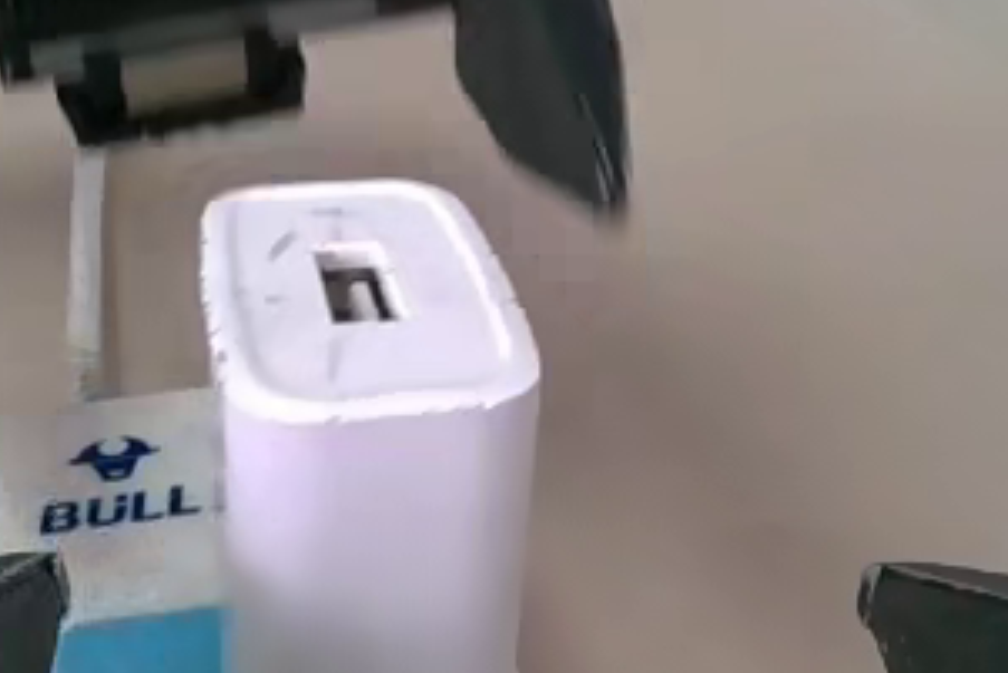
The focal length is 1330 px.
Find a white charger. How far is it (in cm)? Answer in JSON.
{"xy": [366, 326], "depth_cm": 10.1}
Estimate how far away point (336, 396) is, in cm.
9.2
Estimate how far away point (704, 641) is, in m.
0.181
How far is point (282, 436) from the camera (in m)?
0.091
